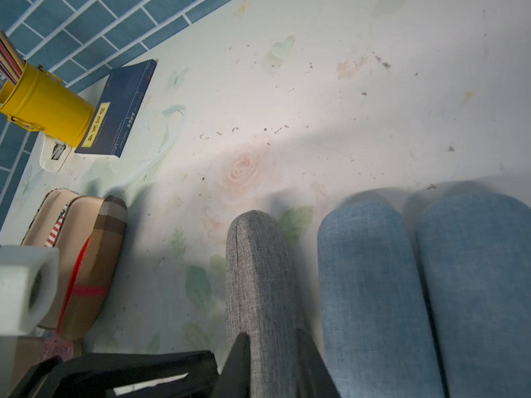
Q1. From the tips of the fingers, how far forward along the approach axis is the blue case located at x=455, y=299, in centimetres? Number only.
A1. 3

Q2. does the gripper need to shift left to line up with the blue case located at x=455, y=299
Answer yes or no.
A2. No.

